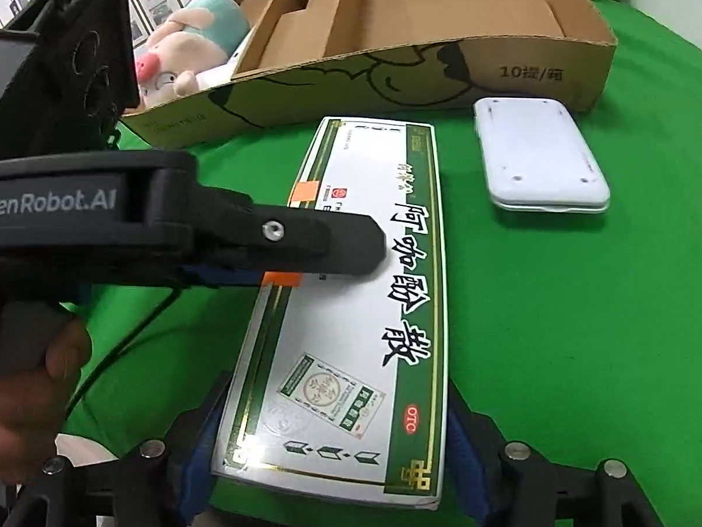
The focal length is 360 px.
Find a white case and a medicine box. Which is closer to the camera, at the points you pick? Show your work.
White case: at (540, 160), depth ≈ 15.0 cm
Medicine box: at (348, 323), depth ≈ 10.7 cm
Compare the depths: 10.7 < 15.0
Answer: medicine box
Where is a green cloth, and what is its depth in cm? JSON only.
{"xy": [622, 345], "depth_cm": 11.3}
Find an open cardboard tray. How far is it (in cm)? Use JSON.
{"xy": [447, 73], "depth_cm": 19.6}
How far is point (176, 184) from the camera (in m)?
0.061
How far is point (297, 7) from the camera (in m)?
0.321
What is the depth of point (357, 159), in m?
0.154
